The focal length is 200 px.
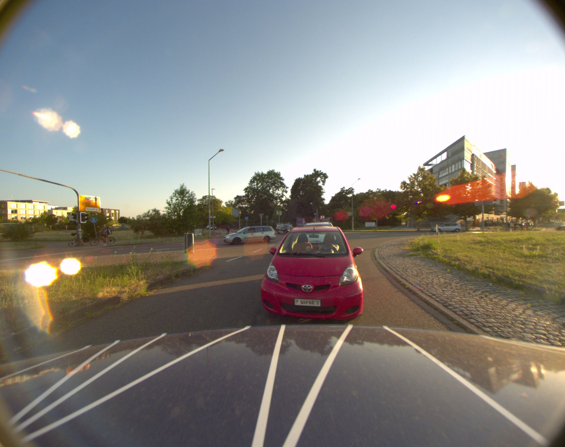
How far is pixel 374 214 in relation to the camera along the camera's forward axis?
4110 cm

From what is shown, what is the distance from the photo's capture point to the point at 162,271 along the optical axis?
6372 millimetres

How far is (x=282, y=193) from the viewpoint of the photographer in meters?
72.2

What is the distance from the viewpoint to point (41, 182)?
1519 centimetres

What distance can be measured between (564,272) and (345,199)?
227ft

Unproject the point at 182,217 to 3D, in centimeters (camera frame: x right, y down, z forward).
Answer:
(-1482, -114, 2908)

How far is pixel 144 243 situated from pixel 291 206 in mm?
37667

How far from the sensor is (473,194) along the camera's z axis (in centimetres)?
3845

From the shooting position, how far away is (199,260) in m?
9.58

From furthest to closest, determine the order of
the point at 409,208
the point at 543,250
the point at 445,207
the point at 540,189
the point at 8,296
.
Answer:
the point at 540,189 → the point at 409,208 → the point at 445,207 → the point at 543,250 → the point at 8,296

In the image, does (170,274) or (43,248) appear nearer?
(170,274)

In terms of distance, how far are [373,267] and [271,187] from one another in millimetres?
65863

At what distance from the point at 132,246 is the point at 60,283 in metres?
15.3

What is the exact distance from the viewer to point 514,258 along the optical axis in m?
6.92

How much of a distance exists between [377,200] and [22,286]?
45.8m

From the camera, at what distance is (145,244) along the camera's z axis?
747 inches

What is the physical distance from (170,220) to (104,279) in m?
24.5

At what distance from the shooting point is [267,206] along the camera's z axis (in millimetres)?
68699

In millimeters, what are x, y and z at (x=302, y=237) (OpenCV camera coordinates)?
(426, 253, 4374)

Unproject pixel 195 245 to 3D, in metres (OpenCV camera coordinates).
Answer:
(-7.67, 1.70, 17.34)

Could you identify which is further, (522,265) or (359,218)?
(359,218)

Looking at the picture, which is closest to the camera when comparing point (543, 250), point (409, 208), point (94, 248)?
point (543, 250)

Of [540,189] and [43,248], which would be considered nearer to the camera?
[43,248]
